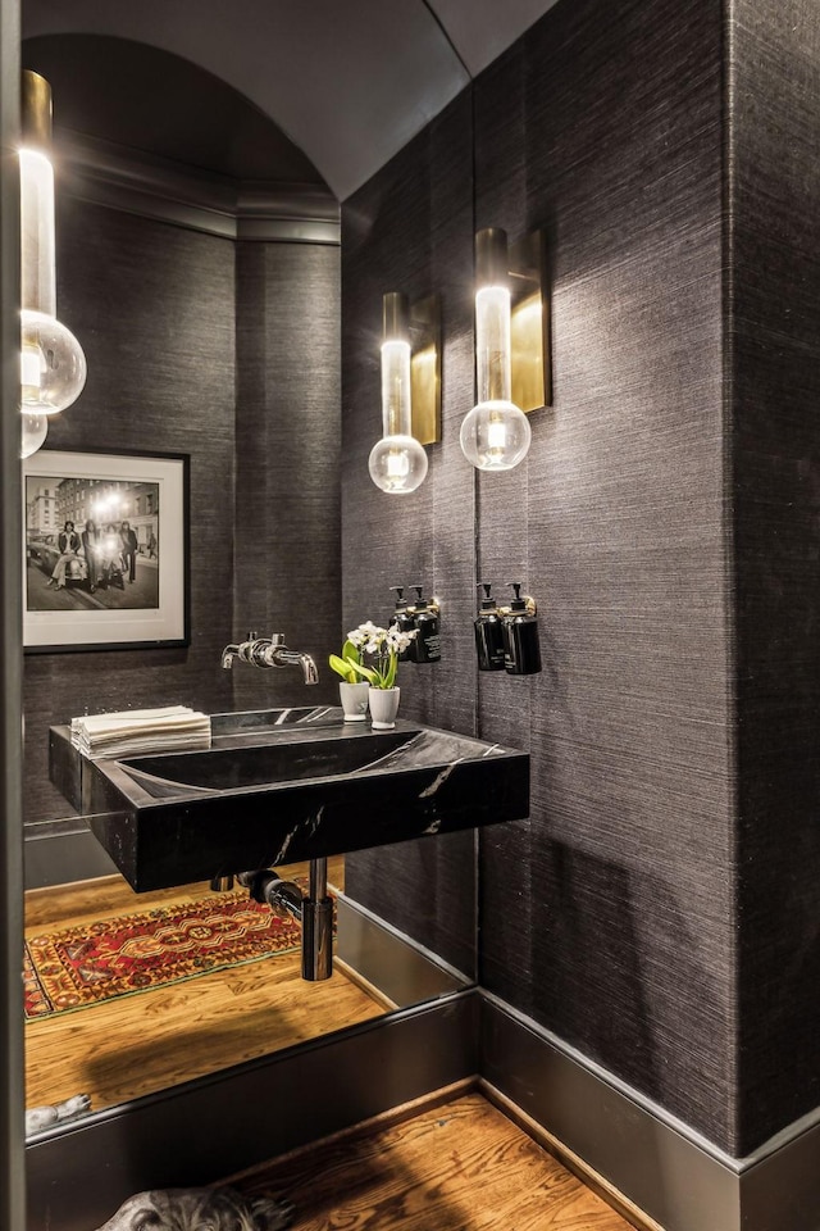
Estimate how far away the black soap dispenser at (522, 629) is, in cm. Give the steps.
Endpoints: (520, 583), (523, 676)
Actual size ≈ 20.7 cm
Size in pixels = sqrt((523 - 520)^2 + (676 - 583)^2) = 93 px
Focal length ≈ 790 px
Distance = focal length * actual size / size in pixels = 790 * 20.7 / 93 = 175.8 cm
